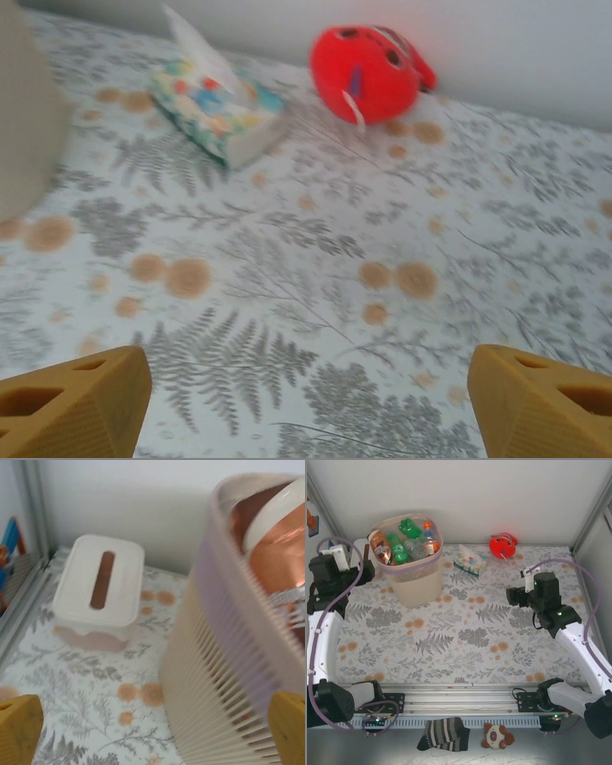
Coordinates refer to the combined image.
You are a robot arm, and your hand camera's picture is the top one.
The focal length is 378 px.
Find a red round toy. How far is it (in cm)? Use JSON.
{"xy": [368, 72], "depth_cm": 38.2}
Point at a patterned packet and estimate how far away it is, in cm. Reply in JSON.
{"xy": [215, 100], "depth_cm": 38.5}
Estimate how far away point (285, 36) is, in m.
0.534
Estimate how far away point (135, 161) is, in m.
0.416
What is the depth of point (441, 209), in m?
0.407
